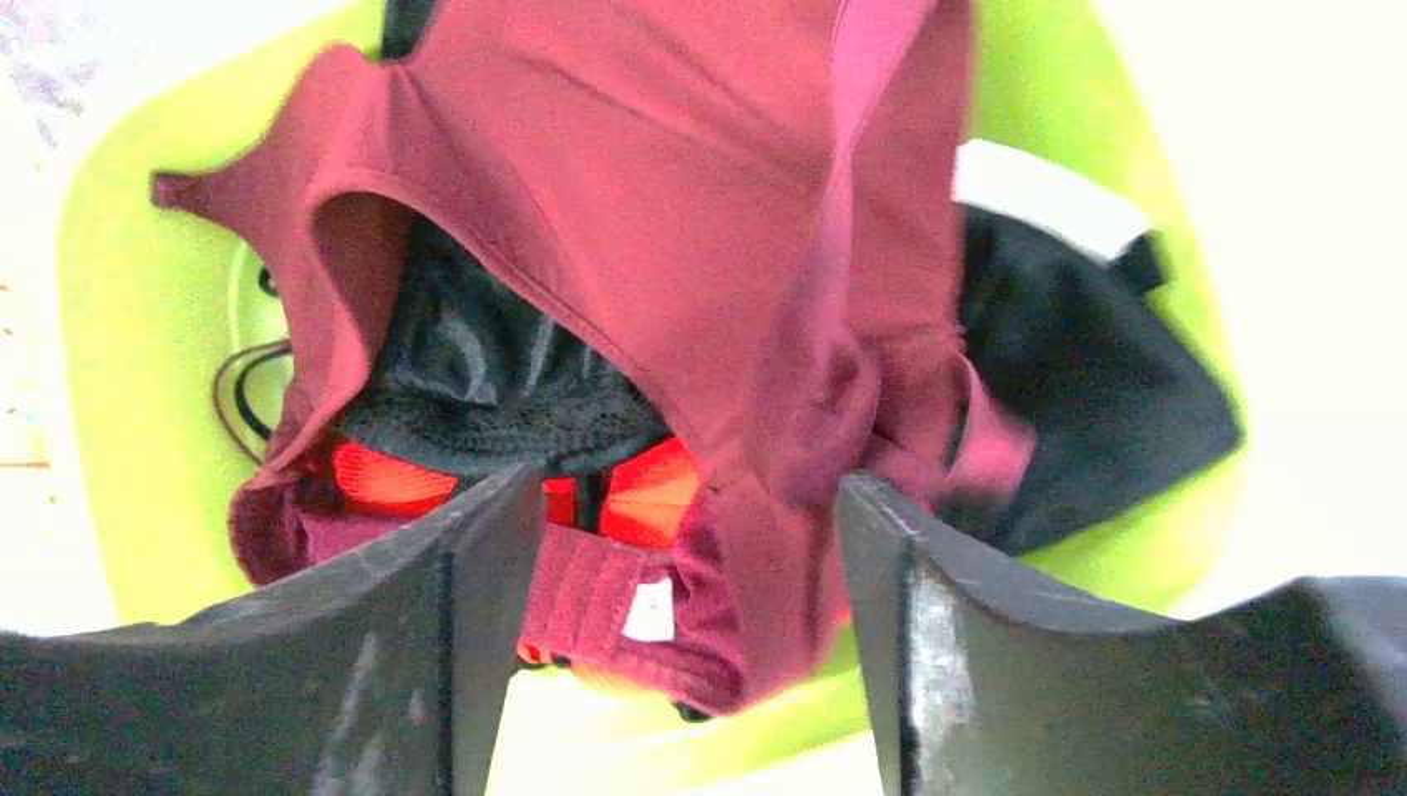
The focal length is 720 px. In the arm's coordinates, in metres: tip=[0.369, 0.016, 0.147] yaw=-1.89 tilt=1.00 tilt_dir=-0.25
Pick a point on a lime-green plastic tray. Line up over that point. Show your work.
Lime-green plastic tray: at (116, 332)
Where the gripper would land: (721, 484)
Offset right in the image ≈ -0.216 m
Offset up in the image ≈ 0.052 m
Image right, in the arm's axes = (cos(yaw), sin(yaw)) = (cos(-1.89), sin(-1.89)) = (-0.314, -0.949)
Image up, in the arm's axes = (-sin(yaw), cos(yaw)) = (0.949, -0.314)
Move = offset right · image right + offset up · image up = -0.216 · (-0.314, -0.949) + 0.052 · (0.949, -0.314) = (0.117, 0.189) m
Target = tip + move = (0.369, 0.016) + (0.117, 0.189) = (0.486, 0.205) m
Length of the move = √(0.117² + 0.189²) = 0.222 m
Lined up to begin with (within 0.02 m)? 0.222 ≥ 0.02, so no
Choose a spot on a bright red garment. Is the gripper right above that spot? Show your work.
Bright red garment: at (390, 481)
Where the gripper would land: (721, 484)
Offset right in the image ≈ -0.119 m
Offset up in the image ≈ 0.001 m
Image right, in the arm's axes = (cos(yaw), sin(yaw)) = (cos(-1.89), sin(-1.89)) = (-0.314, -0.949)
Image up, in the arm's axes = (-sin(yaw), cos(yaw)) = (0.949, -0.314)
Move = offset right · image right + offset up · image up = -0.119 · (-0.314, -0.949) + 0.001 · (0.949, -0.314) = (0.038, 0.113) m
Target = tip + move = (0.369, 0.016) + (0.038, 0.113) = (0.407, 0.129) m
Length of the move = √(0.038² + 0.113²) = 0.119 m
Lined up (within 0.02 m)? 0.119 ≥ 0.02, so no
